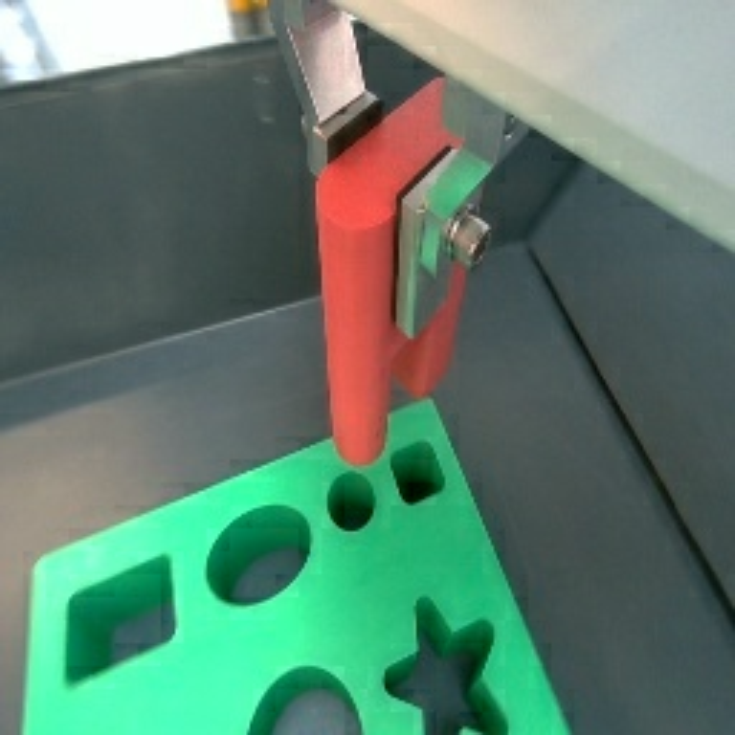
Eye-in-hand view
the point at <498, 417> distance from lens: 32.8 cm
distance from the point at <90, 391> to the point at <492, 463>: 30.5 cm
estimated 3D distance, the point at <245, 635> to the point at <498, 417>: 20.5 cm
depth reading for the point at <119, 512>: 29.9 cm
